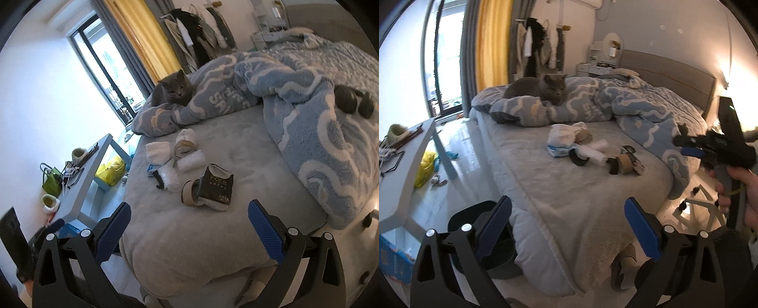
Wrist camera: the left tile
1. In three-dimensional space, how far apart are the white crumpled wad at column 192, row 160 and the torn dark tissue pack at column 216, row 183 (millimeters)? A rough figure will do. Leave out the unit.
94
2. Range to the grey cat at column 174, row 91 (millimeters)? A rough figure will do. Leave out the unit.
469
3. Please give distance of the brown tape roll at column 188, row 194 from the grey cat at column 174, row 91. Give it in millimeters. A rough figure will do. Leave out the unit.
385
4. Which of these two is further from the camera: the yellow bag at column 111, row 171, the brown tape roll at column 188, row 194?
yellow bag
